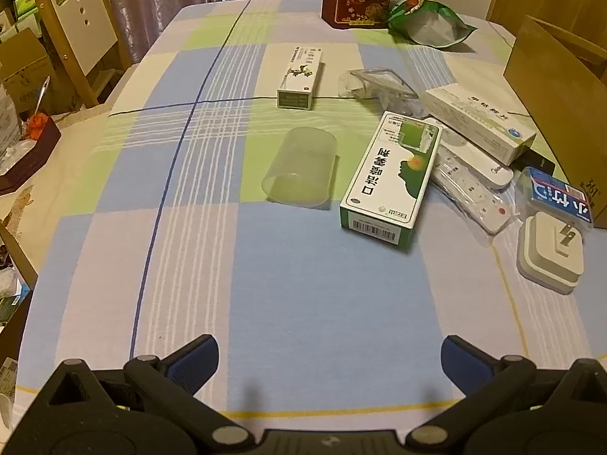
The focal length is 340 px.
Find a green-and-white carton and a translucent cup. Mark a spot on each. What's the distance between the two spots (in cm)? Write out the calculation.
Green-and-white carton: at (391, 179), depth: about 24.3 cm
Translucent cup: at (301, 170), depth: about 26.6 cm
Gap across the image: about 6.9 cm
Depth gap = 26.6 - 24.3 = 2.3 cm
Straight-line distance = sqrt(gap across the image^2 + depth gap^2) = sqrt(6.9^2 + 2.3^2) = 7.3 cm
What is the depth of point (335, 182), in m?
0.287
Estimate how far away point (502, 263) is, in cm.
25.3
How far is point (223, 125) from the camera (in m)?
0.325
